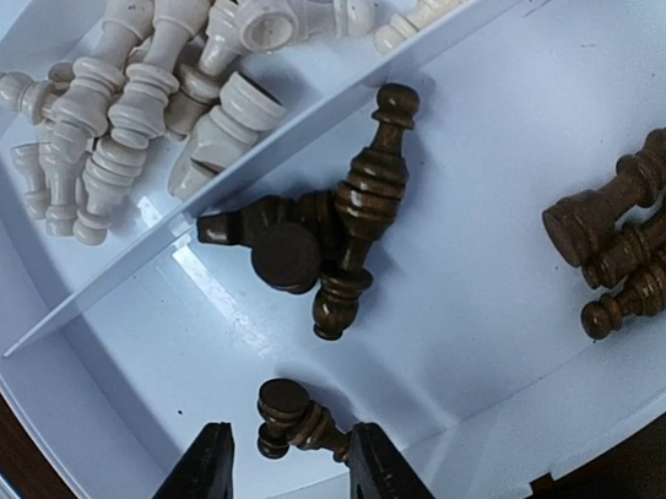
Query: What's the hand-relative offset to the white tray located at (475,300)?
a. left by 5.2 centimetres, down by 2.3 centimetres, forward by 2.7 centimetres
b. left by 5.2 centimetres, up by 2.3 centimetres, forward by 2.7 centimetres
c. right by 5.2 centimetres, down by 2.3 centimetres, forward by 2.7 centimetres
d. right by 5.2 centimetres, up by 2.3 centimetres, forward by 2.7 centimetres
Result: d.
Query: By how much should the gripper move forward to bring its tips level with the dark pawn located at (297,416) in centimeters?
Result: 1.8 centimetres
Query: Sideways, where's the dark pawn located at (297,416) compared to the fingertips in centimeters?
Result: right by 0.2 centimetres
